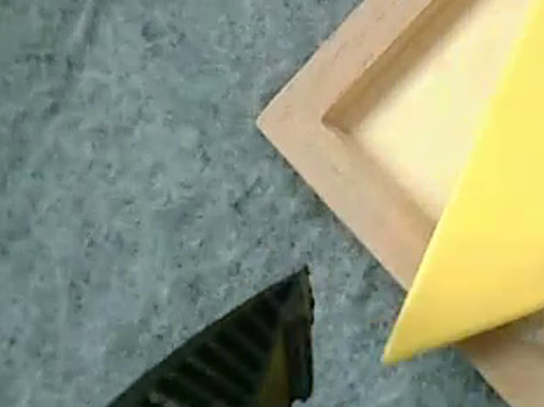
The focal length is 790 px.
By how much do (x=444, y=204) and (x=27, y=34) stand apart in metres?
0.101

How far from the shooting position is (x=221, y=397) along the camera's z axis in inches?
4.01

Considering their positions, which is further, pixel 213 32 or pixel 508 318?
pixel 213 32

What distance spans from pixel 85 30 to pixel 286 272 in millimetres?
68

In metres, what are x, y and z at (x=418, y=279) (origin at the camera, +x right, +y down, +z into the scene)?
(0.024, 0.013, 0.129)

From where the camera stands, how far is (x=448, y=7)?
0.137 m

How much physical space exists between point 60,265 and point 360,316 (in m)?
0.070

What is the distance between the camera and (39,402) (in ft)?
0.608

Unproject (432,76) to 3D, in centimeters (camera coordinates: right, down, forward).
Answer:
(2.9, -2.3, 14.1)

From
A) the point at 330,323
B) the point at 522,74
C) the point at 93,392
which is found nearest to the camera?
the point at 522,74

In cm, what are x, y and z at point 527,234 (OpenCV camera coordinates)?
(4.1, 0.5, 12.3)

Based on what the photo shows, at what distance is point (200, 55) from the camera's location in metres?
0.163

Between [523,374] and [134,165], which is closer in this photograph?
[523,374]

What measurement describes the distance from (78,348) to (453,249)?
92 millimetres

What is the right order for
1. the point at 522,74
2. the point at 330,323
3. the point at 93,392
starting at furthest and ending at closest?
the point at 93,392 > the point at 330,323 > the point at 522,74

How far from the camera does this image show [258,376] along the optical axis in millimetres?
106

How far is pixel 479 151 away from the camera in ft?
0.411

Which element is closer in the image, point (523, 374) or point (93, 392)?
point (523, 374)

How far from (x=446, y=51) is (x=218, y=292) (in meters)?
0.067

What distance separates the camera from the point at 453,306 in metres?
0.127

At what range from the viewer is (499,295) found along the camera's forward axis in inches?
4.90

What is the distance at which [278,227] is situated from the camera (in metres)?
0.158

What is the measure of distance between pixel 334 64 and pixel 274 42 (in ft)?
0.063
